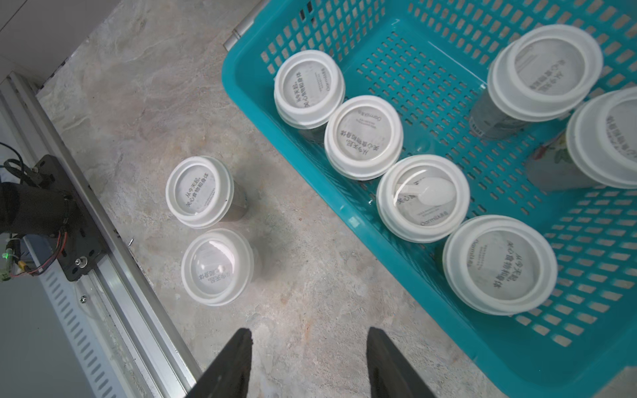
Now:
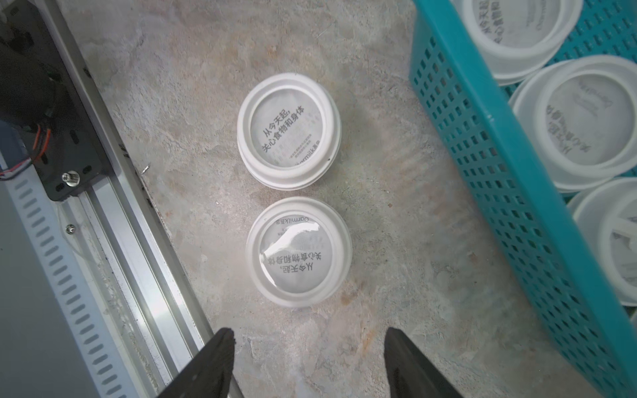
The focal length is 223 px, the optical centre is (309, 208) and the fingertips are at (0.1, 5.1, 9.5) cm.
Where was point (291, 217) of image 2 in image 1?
[206, 243]
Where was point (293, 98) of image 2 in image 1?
[200, 170]
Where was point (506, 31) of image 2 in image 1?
[309, 97]
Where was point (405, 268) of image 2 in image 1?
[322, 263]
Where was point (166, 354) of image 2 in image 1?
[158, 382]
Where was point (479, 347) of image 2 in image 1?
[394, 312]
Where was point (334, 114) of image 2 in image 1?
[222, 172]
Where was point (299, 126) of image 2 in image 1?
[207, 185]
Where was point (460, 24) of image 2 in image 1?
[260, 110]
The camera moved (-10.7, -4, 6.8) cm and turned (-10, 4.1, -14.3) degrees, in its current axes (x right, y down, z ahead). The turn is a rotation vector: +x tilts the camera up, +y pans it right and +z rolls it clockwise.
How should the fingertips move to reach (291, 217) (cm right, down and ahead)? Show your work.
Match in image 1: (206, 243)
Lens distortion: small
Corrected for the turn = (206, 243) rotated by (10, -4.1, 14.3) degrees = (185, 175)
Disparity in x = 185 - 291 = -106 px
Pixels from centre = 185 - 309 = -124 px
Depth = (focal length × move right - pixels from centre × move ahead) / disparity = (223 × (-10.7) - (-124) × 6.8) / (-106) = (-2386.1 - (-843.2)) / (-106) = -1542.9 / (-106) = 14.6 cm
Right of the camera = (x - centre x) × depth / focal length = (291 - 309) × 14.6 / 223 = -1.2 cm
Down from the camera = (y - centre y) × depth / focal length = (217 - 208) × 14.6 / 223 = 0.6 cm
From the fingertips = (right, down, depth) - fingertips = (-1.2, 0.6, 14.6) - (0.1, 5.1, 9.5) = (-1.3, -4.5, 5.1) cm
Between the fingers? no
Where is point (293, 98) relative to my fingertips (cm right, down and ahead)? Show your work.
Match in image 1: (200, 170)
Lens distortion: small
Corrected for the turn = (200, 170) rotated by (10, -4.1, 14.3) degrees = (192, 95)
Disparity in x = 192 - 293 = -101 px
Pixels from centre = 192 - 309 = -117 px
Depth = (focal length × move right - pixels from centre × move ahead) / disparity = (223 × (-10.7) - (-117) × 6.8) / (-101) = (-2386.1 - (-795.6)) / (-101) = -1590.5 / (-101) = 15.7 cm
Right of the camera ≈ -1.2 cm
Down from the camera ≈ -7.2 cm
From the fingertips = (right, down, depth) - fingertips = (-1.2, -7.2, 15.7) - (0.1, 5.1, 9.5) = (-1.3, -12.3, 6.2) cm
Between the fingers? no
